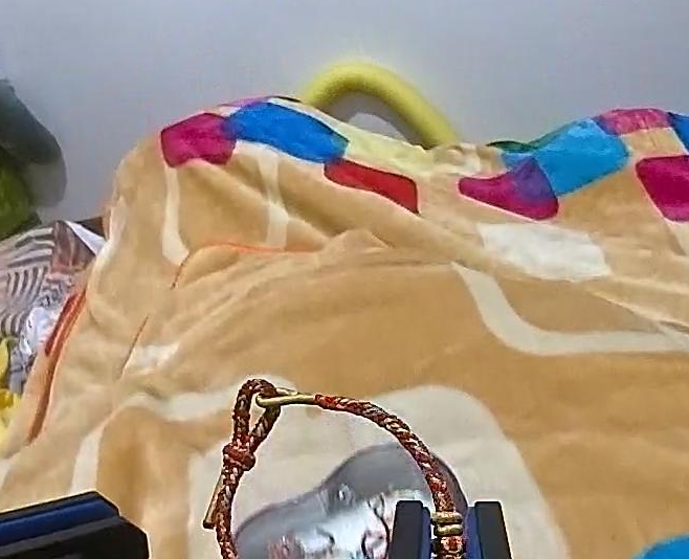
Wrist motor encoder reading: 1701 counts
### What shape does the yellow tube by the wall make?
A curved arch

### For this image, determine the depth of the spot at (352, 473). Tell me briefly.
About 27.6 cm.

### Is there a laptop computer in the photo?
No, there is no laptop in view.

### how far away is the spot at (285, 470) from the camera in this shot
Tell me briefly.
Close to 32.0 cm.

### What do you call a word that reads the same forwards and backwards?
A palindrome

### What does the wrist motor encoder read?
1701 counts

### closer one? the spot at (489, 292) / the spot at (14, 73)
Answer in a sentence.
It looks like the spot at (489, 292) is nearer.

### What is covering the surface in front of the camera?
A patterned, mostly tan blanket

